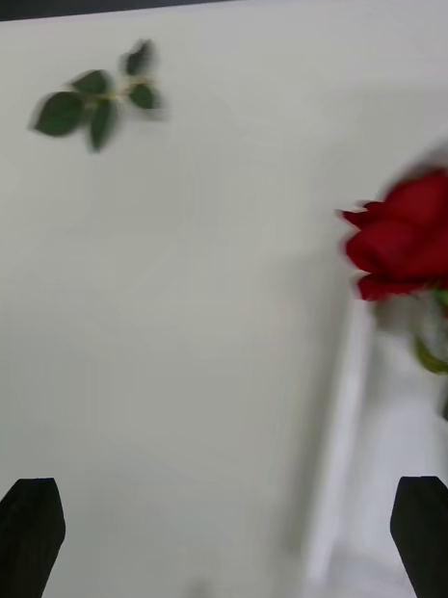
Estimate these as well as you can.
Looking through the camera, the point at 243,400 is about 0.331 m away.
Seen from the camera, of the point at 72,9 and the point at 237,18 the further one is the point at 72,9.
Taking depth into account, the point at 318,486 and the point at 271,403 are 0.075 m apart.
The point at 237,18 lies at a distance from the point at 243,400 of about 0.368 m.
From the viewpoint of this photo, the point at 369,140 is 0.327 m away.
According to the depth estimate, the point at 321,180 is 0.334 m from the camera.
